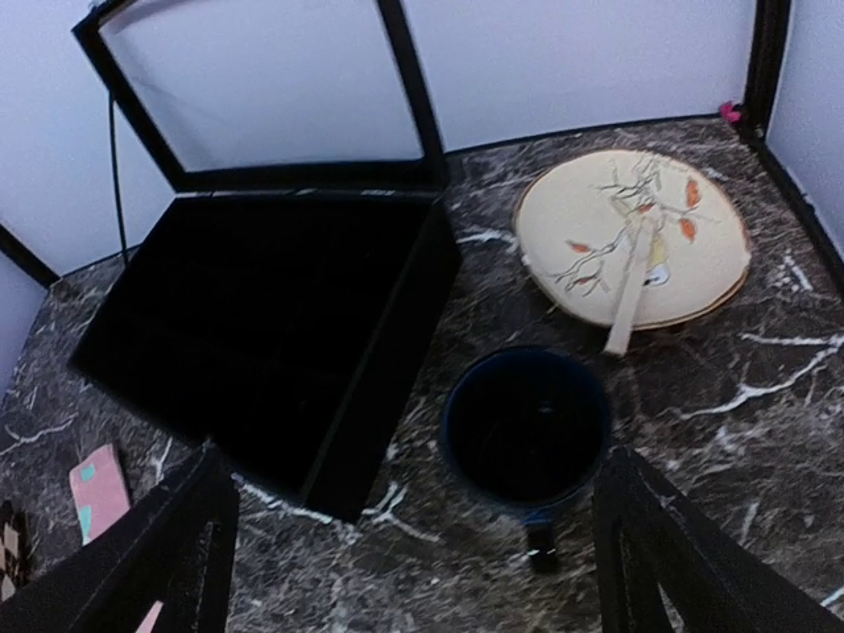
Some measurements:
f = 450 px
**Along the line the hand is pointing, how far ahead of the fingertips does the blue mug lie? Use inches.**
Around 6 inches to go.

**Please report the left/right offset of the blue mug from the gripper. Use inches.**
About 3 inches to the right, I think.

